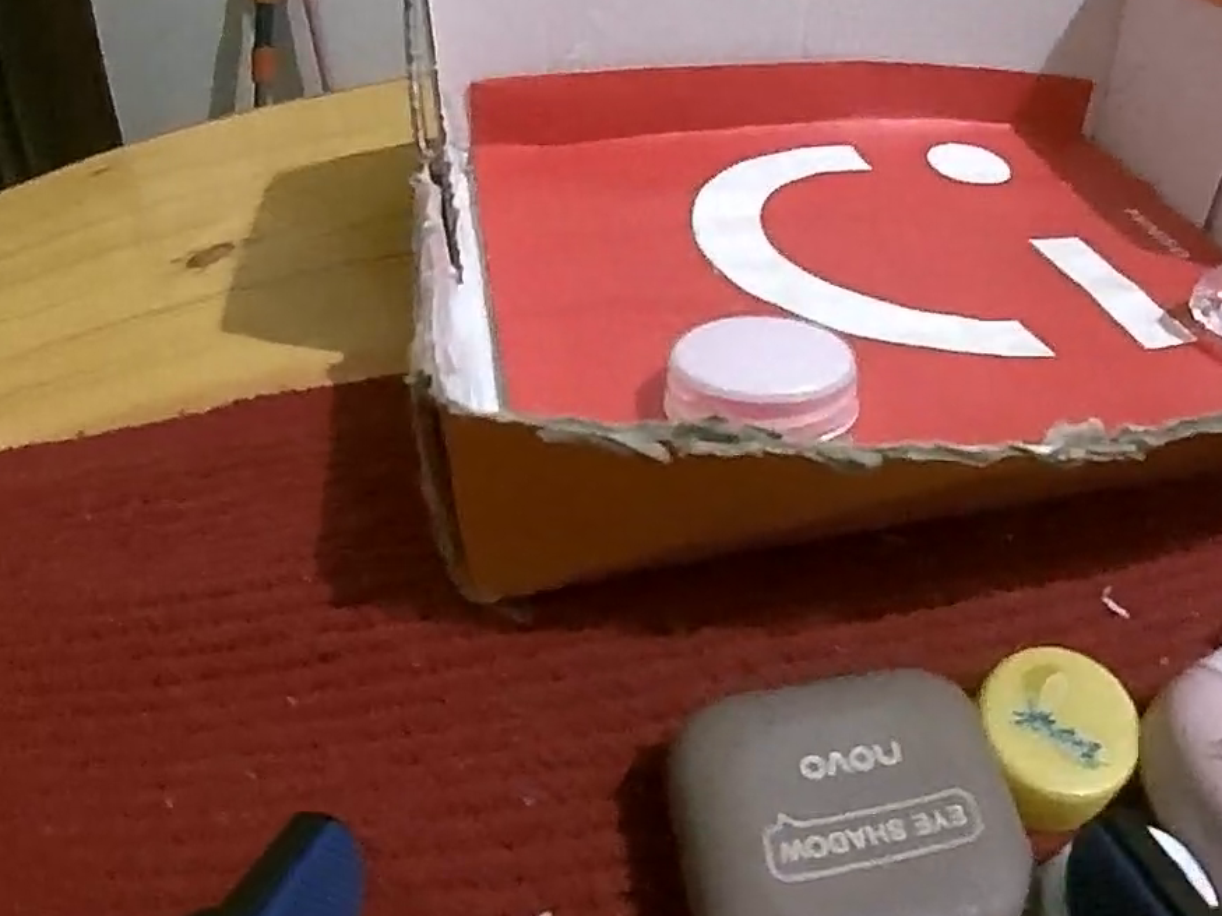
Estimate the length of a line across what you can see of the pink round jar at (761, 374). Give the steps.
True size ≈ 3.8 cm
Opposite edges: (666, 362), (858, 388)
Size in the image = √((858 - 666)² + (388 - 362)²) = 194 px
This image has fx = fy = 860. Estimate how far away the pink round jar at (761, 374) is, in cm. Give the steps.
Distance from the camera = focal length · true size / size in the image = 860 · 3.8 / 194 = 16.8 cm
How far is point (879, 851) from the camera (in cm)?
10.7
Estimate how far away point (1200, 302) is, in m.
0.213
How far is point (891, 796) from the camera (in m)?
0.112
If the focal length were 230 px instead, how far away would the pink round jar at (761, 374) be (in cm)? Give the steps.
Distance from the camera = focal length · true size / size in the image = 230 · 3.8 / 194 = 4.5 cm
